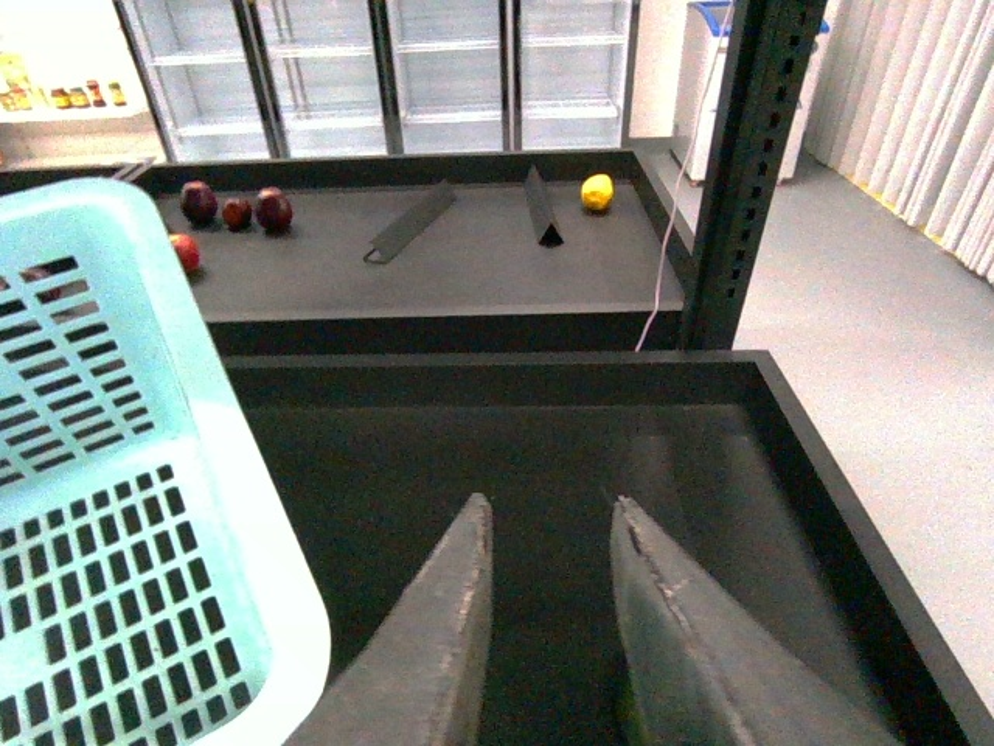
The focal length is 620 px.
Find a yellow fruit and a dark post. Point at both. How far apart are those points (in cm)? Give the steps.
Yellow fruit: at (595, 190), depth ≈ 130.5 cm
Dark post: at (752, 173), depth ≈ 65.7 cm
Gap in the image plane ≈ 19.2 cm
Depth gap = 130.5 − 65.7 = 64.8 cm
Distance = √(gap in the image plane² + depth gap²) = √(19.2² + 64.8²) = 67.6 cm
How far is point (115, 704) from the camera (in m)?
0.324
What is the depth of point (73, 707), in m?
0.323
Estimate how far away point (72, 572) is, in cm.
36.7
